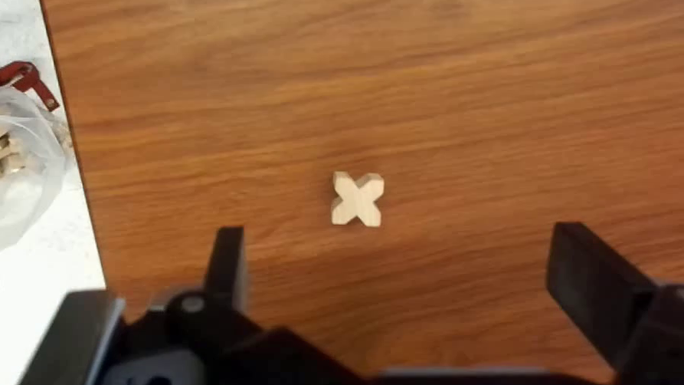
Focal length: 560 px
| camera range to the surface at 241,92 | 296 millimeters |
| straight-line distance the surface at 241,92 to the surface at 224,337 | 213 millimeters |
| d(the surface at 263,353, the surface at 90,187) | 248 millimeters |
